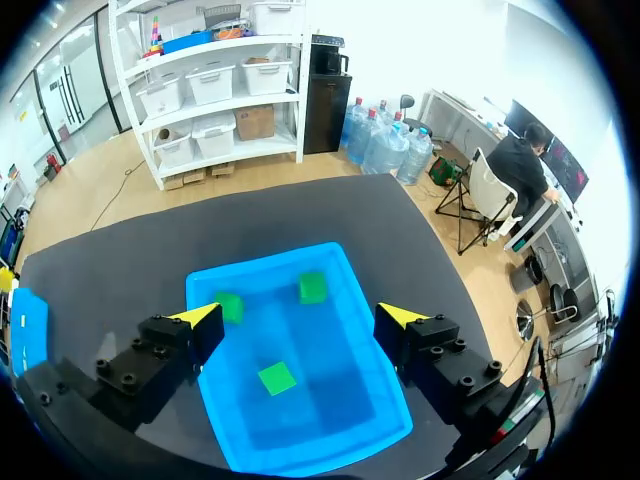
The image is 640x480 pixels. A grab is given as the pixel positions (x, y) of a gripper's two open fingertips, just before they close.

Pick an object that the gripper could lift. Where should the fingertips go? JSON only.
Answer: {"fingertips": [[257, 387], [298, 368]]}

